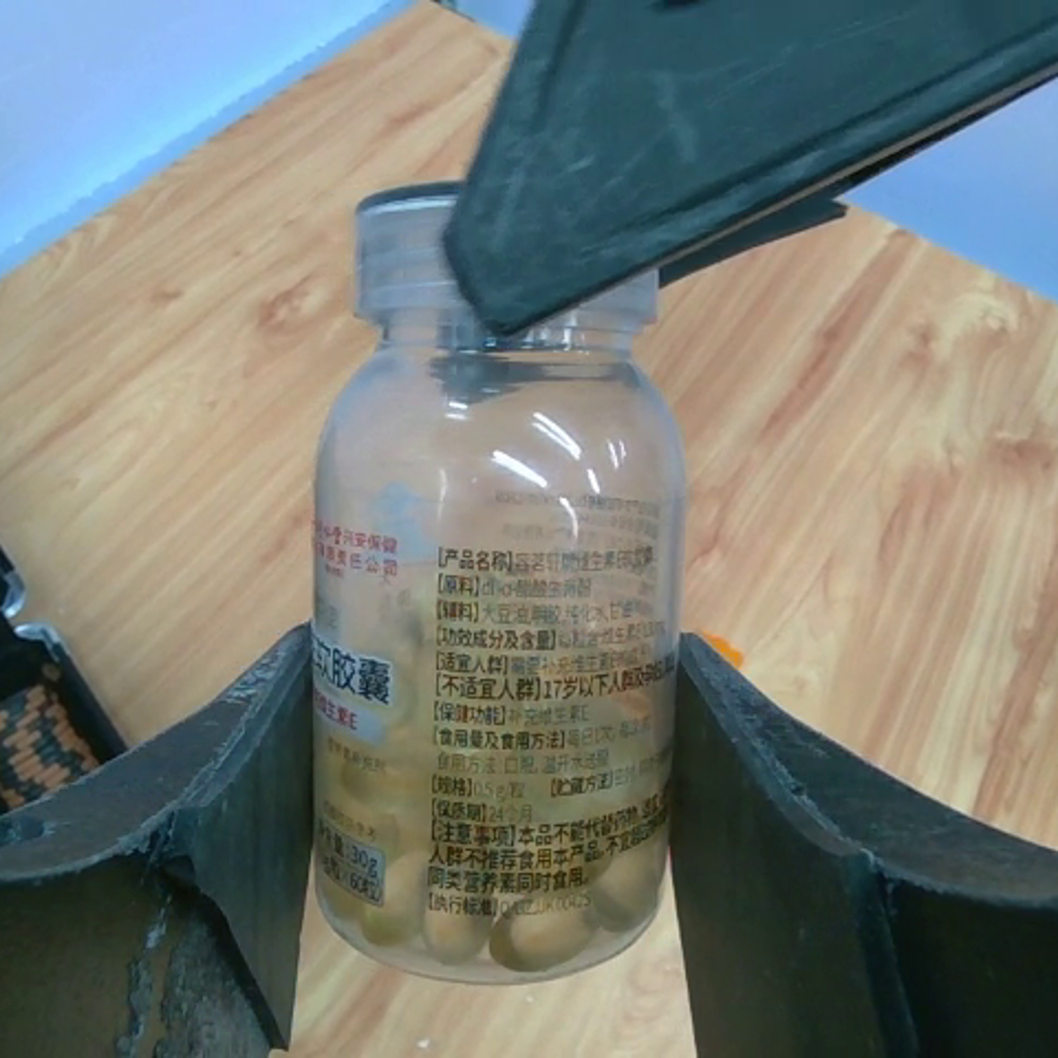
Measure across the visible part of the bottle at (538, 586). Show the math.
Real size ≈ 4.7 cm
Edges: (315, 576), (681, 594)
Size in the image = √((681 - 315)² + (594 - 576)²) = 366 px
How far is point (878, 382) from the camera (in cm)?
63.0
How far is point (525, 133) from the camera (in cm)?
9.1
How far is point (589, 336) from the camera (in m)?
0.117
